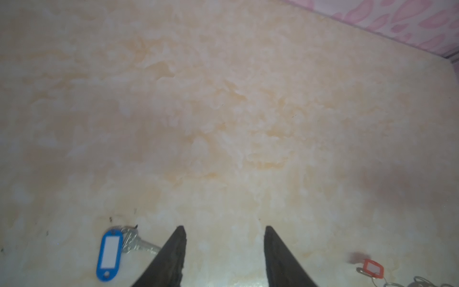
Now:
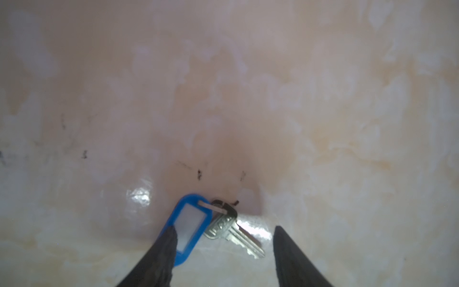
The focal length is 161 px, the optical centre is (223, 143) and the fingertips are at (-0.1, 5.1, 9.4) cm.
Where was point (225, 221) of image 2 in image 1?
[132, 237]
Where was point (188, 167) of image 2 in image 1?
[103, 218]
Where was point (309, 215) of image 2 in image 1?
[182, 217]
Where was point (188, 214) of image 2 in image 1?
[110, 243]
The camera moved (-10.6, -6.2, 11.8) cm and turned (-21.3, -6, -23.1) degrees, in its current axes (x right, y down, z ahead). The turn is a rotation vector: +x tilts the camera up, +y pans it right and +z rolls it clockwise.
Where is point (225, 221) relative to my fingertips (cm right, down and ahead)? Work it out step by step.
Same point in image 1: (132, 237)
Lens distortion: small
With the camera's turn undone = (132, 237) rotated by (21.3, 6, 23.1) degrees = (146, 135)
Shift in y = 135 - 221 = -86 px
Pixels from centre = 135 - 143 = -8 px
Depth = (focal length * move down - pixels from centre * move ahead) / shift = (161 * (-6.2) - (-8) * 11.8) / (-86) = (-998.2 - (-94.4)) / (-86) = -903.8 / (-86) = 10.5 cm
Right of the camera: about 0.2 cm
Down from the camera: about 4.7 cm
Offset = (right, down, depth) - fingertips = (0.2, 4.7, 10.5) - (-0.1, 5.1, 9.4) = (0.3, -0.4, 1.1) cm
Between the fingers? maybe
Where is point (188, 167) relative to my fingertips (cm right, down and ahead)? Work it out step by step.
Same point in image 1: (103, 218)
Lens distortion: small
With the camera's turn undone = (103, 218) rotated by (21.3, 6, 23.1) degrees = (125, 109)
Shift in x = 125 - 188 = -63 px
Pixels from centre = 125 - 223 = -98 px
Depth = (focal length * move right - pixels from centre * move ahead) / shift = (161 * (-10.6) - (-98) * 11.8) / (-63) = (-1706.6 - (-1156.4)) / (-63) = -550.2 / (-63) = 8.7 cm
Right of the camera = (x - centre x) * depth / focal length = (188 - 223) * 8.7 / 161 = -1.9 cm
Down from the camera = (y - centre y) * depth / focal length = (167 - 143) * 8.7 / 161 = 1.3 cm
Offset = (right, down, depth) - fingertips = (-1.9, 1.3, 8.7) - (-0.1, 5.1, 9.4) = (-1.8, -3.8, -0.7) cm
Between the fingers? no
